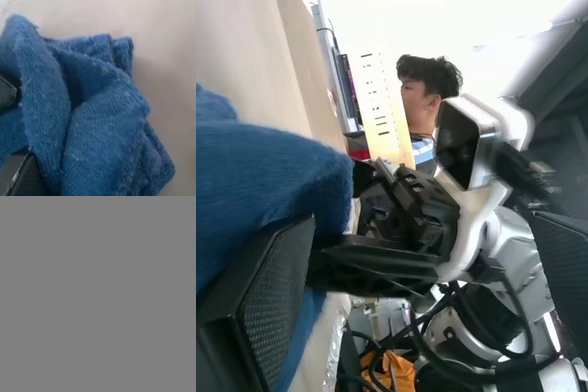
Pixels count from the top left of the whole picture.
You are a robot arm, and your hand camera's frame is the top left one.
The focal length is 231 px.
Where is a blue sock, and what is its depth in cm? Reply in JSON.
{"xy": [87, 140], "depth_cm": 8.0}
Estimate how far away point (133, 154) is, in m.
0.076
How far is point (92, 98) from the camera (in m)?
0.090
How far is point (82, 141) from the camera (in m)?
0.081
